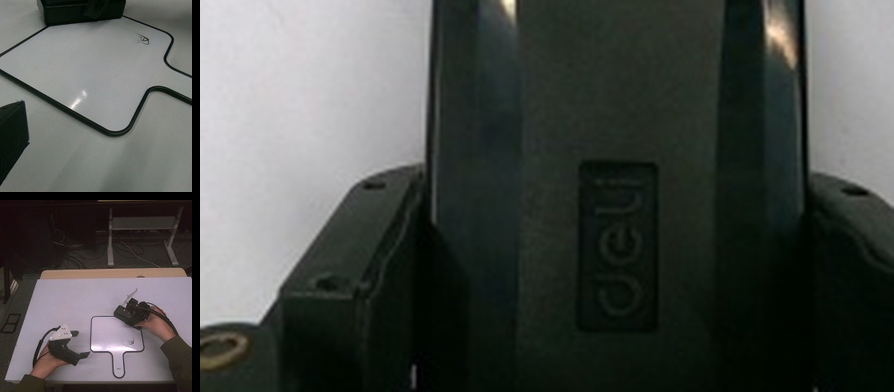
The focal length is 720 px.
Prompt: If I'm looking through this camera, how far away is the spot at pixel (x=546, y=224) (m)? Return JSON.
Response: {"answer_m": 0.08}

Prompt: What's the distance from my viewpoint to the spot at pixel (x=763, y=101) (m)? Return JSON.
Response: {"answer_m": 0.08}

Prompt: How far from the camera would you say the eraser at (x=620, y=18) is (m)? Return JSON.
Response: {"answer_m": 0.08}

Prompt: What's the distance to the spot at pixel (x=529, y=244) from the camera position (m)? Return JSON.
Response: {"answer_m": 0.08}

